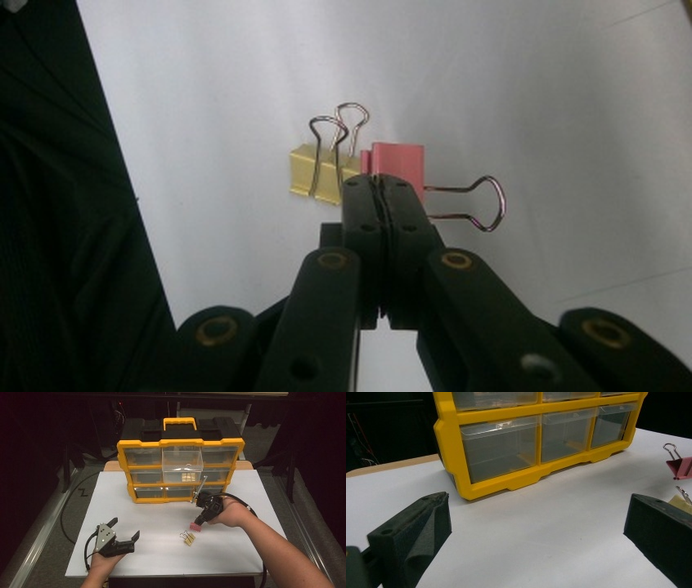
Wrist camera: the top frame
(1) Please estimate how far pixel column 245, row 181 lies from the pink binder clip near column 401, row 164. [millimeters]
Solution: 101 millimeters.
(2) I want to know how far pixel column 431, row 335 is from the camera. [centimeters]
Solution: 7.4 centimeters.
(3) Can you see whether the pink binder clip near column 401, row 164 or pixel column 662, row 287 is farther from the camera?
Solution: Pixel column 662, row 287.
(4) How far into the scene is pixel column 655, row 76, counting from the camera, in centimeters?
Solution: 16.6 centimeters.
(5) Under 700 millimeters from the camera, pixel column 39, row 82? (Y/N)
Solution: Y.
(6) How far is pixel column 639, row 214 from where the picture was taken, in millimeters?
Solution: 169 millimeters.
